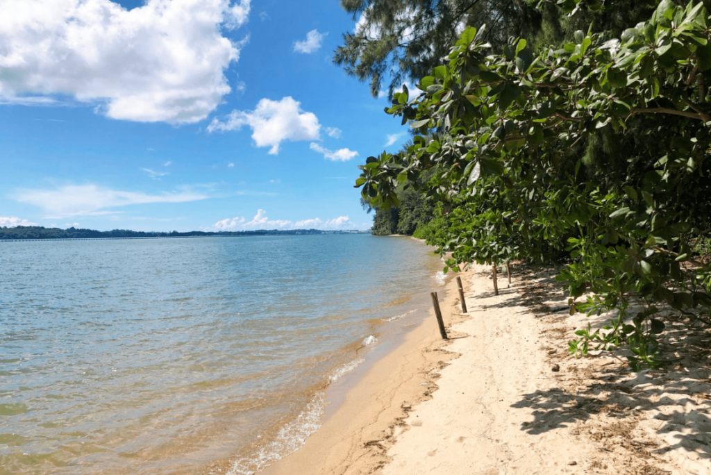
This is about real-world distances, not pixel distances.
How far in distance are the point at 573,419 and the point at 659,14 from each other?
378 centimetres

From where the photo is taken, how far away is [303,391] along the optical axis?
775cm

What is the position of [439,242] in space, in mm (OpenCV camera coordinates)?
(2340, 126, 11500)

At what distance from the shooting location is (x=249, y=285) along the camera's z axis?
942 inches

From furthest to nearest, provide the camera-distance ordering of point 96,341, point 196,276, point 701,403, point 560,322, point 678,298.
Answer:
point 196,276
point 96,341
point 560,322
point 701,403
point 678,298

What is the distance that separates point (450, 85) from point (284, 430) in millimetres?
5614

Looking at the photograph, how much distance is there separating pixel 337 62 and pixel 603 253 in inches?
359

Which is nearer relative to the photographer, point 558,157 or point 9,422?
point 558,157

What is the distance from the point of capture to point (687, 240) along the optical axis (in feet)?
13.2

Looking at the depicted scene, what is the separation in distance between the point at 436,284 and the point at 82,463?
53.5 feet

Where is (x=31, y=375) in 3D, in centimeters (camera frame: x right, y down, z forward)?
(-773, 329, 981)

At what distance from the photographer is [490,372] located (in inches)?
255

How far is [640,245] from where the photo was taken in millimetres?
3475

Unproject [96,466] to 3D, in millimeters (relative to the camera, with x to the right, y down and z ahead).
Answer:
(-3601, 3177, 5711)

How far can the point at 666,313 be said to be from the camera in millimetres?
6223

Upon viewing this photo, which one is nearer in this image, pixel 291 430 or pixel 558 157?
pixel 558 157

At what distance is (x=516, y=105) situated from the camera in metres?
3.10

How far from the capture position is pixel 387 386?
725 centimetres

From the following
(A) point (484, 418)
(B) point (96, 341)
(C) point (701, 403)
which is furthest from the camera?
(B) point (96, 341)

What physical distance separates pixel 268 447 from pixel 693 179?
236 inches

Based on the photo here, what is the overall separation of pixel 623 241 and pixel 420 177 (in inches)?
126

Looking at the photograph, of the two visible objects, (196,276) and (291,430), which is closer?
(291,430)

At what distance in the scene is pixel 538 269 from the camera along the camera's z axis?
15.2 metres
